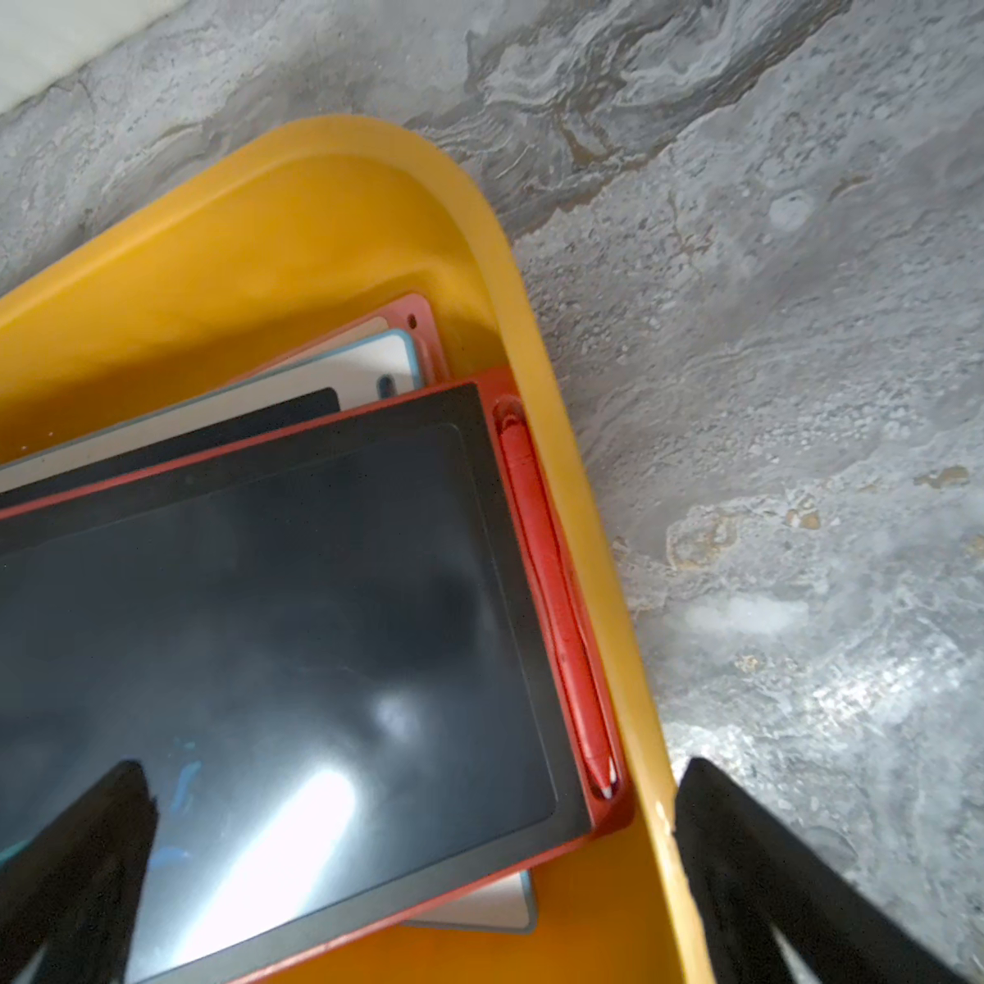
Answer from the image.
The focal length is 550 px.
In its own frame, the gripper should go toward the stylus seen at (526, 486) by 2.9 cm right and 1.8 cm up.
To center the tablet seen at (368, 371) on the tool axis, the gripper moves 1.9 cm left and 3.8 cm up.
